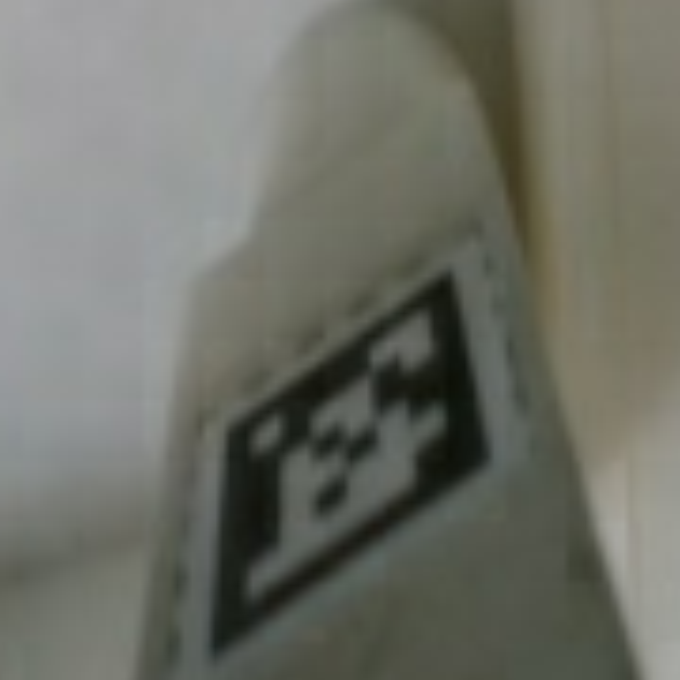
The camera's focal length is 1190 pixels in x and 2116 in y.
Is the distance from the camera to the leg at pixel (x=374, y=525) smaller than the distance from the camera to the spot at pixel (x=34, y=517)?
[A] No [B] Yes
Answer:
B
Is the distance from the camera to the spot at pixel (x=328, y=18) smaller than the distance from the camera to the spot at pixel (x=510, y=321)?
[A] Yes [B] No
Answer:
B
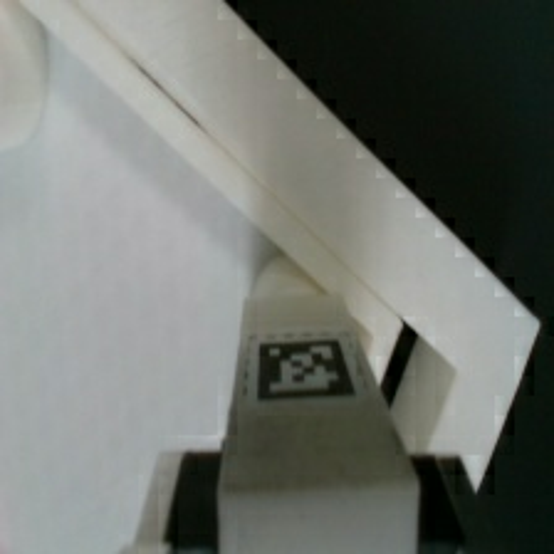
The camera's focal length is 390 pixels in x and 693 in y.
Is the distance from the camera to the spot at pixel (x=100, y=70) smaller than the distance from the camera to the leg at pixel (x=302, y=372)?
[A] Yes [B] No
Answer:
B
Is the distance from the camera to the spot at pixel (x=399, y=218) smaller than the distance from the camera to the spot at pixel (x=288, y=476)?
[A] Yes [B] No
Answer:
B
